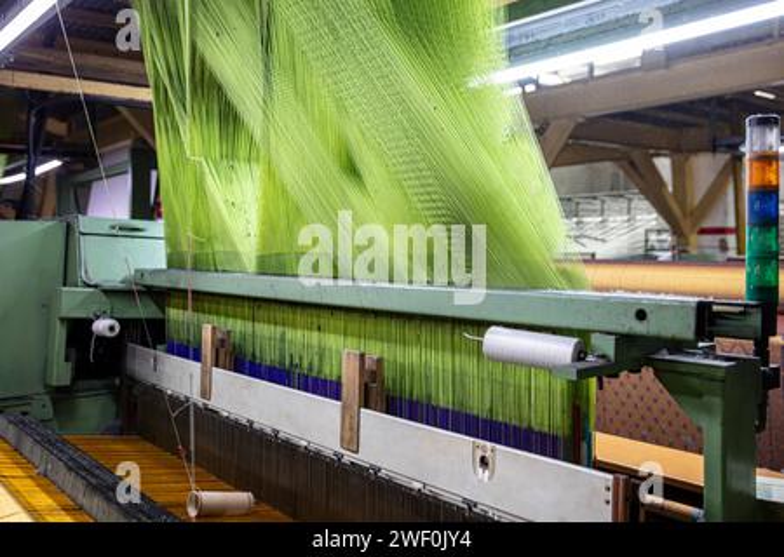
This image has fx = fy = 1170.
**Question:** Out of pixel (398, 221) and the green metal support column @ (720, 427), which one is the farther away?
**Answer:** Pixel (398, 221).

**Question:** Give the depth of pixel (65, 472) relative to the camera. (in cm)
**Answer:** 380 centimeters.

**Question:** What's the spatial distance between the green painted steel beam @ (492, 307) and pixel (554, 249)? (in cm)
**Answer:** 29 centimeters.

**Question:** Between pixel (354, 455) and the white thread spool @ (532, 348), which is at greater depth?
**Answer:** Pixel (354, 455).

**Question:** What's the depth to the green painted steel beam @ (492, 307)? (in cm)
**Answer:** 306 centimeters.

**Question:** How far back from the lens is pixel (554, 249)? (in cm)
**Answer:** 322 centimeters.

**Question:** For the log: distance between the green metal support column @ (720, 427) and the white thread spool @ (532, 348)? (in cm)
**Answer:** 47 centimeters.

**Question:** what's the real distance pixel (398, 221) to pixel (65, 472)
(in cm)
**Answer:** 139 centimeters.

